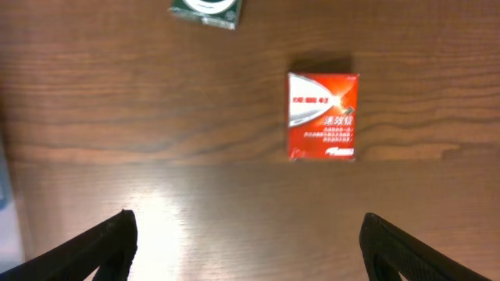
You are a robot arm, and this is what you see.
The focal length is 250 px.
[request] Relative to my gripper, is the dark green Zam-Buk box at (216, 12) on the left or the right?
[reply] left
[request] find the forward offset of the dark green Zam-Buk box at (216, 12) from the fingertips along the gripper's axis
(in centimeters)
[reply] 19.4 centimeters
